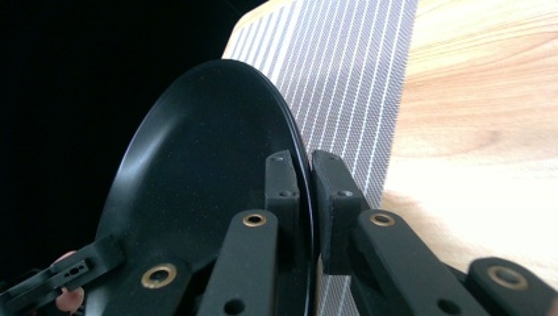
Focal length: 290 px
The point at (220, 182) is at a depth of 18.9 cm.
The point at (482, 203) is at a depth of 15.3 cm.
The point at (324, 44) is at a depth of 30.1 cm.
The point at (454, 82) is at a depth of 18.9 cm.
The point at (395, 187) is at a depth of 18.9 cm.
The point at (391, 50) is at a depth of 23.6 cm.
